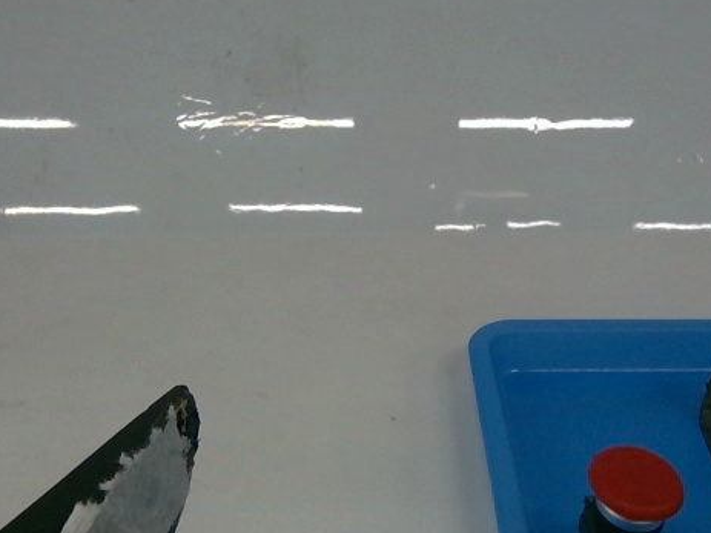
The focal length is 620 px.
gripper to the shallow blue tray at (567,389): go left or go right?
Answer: right
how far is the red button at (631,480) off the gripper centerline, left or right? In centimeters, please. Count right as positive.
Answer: 8.6
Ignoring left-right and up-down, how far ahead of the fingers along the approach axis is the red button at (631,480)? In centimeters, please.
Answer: 10.2
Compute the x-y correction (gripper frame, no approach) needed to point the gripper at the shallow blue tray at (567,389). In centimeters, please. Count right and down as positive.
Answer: [10.2, 21.3]
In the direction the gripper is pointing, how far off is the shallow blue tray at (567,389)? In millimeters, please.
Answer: 244
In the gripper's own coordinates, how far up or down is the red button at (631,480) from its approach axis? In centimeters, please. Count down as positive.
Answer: 13.6
